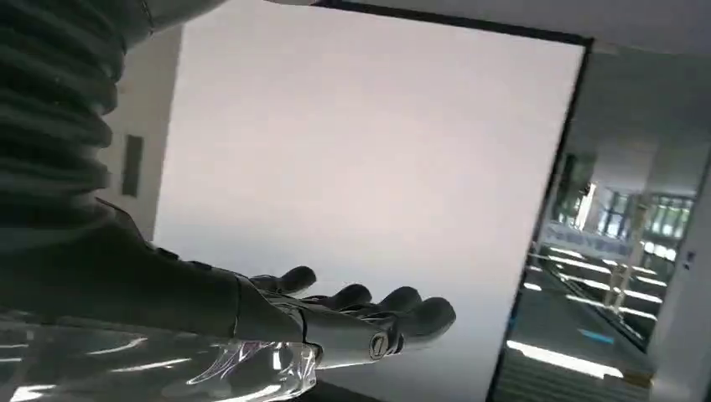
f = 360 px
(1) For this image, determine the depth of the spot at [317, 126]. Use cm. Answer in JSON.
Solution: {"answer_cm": 270.6}
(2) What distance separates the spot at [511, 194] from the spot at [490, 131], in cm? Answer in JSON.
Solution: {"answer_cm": 49.0}
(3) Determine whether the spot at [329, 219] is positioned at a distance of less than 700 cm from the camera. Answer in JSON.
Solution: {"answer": true}
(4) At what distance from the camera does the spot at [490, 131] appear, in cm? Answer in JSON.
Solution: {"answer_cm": 254.3}
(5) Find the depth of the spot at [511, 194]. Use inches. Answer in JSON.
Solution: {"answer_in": 103.5}
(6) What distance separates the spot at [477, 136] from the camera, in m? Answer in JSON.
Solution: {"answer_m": 2.563}
